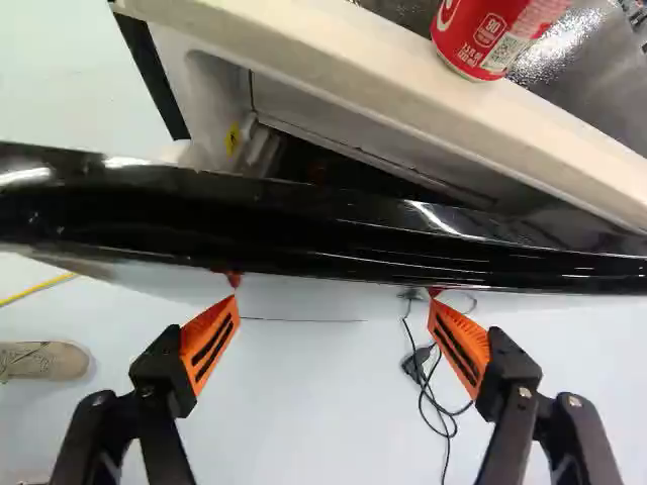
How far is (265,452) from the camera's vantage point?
0.72 m

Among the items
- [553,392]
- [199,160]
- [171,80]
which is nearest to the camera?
[171,80]

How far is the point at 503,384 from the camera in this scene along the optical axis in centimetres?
11.0

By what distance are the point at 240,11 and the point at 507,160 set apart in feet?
0.61

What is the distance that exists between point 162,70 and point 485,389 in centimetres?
27.6

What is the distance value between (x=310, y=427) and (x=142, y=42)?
937 millimetres

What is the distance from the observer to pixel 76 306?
687mm

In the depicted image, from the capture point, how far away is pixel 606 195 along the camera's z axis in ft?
0.55

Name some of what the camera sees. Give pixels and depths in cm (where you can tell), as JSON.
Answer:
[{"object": "fridge", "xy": [303, 51]}, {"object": "red can", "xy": [486, 36], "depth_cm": 12.6}, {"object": "black door", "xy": [303, 223]}]

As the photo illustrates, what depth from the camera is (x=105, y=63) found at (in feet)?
3.02

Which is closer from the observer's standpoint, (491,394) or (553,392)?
(491,394)

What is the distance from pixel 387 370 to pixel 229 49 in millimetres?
971

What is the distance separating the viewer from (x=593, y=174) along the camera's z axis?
0.16 meters

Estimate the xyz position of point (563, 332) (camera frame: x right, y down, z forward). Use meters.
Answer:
(1.095, 0.382, 1.123)

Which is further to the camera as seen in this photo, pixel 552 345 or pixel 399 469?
pixel 552 345

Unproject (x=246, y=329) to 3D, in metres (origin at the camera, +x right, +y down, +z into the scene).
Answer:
(-0.281, 0.252, 0.785)

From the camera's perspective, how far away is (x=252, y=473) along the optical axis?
694mm

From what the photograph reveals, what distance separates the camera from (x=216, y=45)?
142 millimetres
